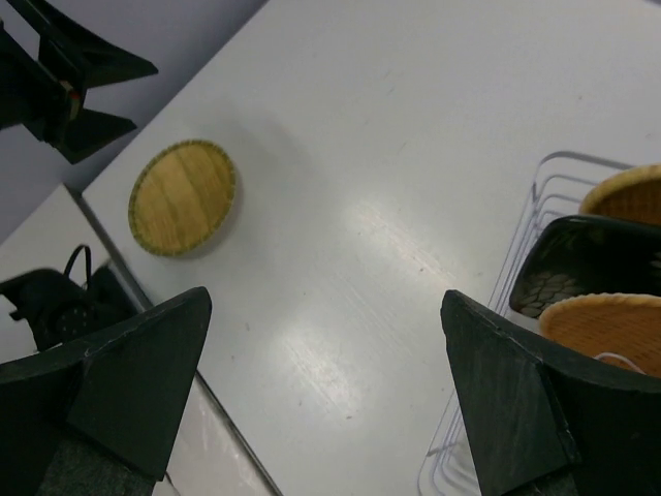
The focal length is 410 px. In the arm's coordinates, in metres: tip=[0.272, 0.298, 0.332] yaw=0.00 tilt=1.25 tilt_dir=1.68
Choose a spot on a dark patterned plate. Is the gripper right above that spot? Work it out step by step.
Dark patterned plate: pixel (577, 264)
Spot straight below the gripper: (426, 362)
Error right in the picture: about 0.128 m
Error up in the picture: about 0.057 m
Picture right, in the arm's axes = (cos(yaw), sin(yaw)) = (cos(0.00), sin(0.00)) = (1.000, 0.000)
Picture up, in the arm's axes = (-sin(yaw), cos(yaw)) = (0.000, 1.000)
Move = error right * picture right + error up * picture up = 0.128 * (1.000, 0.000) + 0.057 * (0.000, 1.000) = (0.128, 0.057) m
Goal = tip + move = (0.272, 0.298) + (0.128, 0.057) = (0.400, 0.355) m
Distance to move = sqrt(0.128^2 + 0.057^2) = 0.140 m
Lined up (within 0.02 m)? 0.140 >= 0.02, so no
